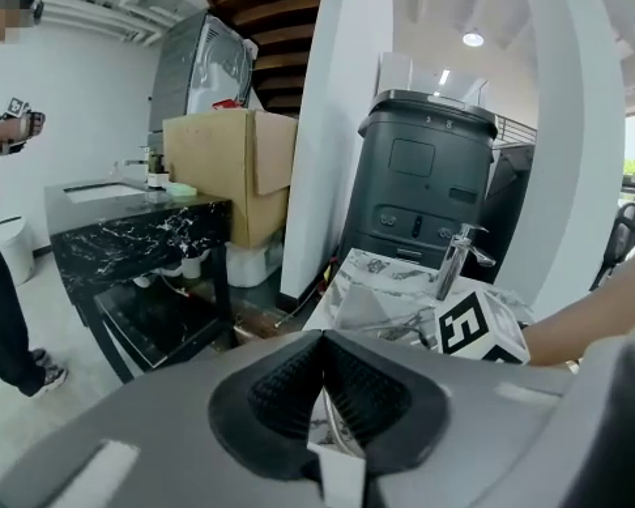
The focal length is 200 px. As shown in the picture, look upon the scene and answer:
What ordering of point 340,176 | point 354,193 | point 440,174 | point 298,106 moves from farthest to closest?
point 298,106 → point 340,176 → point 354,193 → point 440,174

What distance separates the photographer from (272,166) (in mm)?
612

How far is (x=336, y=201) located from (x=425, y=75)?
5.077 feet

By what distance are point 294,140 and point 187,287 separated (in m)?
0.963

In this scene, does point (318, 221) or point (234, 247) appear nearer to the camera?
point (318, 221)

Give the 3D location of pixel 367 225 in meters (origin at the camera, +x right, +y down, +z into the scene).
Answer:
(0.206, -0.117, 0.784)

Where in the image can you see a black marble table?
(135,234)

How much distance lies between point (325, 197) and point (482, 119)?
0.717m

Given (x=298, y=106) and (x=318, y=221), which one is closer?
(x=318, y=221)

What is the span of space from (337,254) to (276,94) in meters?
2.443

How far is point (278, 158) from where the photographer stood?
2.068 feet

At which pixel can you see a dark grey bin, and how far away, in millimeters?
(427,187), 646 millimeters

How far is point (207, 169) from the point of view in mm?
602

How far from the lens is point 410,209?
69.4 cm

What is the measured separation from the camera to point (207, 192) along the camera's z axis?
65.0cm

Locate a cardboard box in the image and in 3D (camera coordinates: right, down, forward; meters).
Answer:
(231, 161), at (-0.272, -0.288, 0.552)

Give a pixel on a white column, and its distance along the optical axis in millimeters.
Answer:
(349, 77), 720 millimeters

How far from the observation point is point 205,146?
1.847ft

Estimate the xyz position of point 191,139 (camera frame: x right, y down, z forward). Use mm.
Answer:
(-459, -404, 570)

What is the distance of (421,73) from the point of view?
3.932 feet

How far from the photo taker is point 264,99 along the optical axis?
85.48 inches
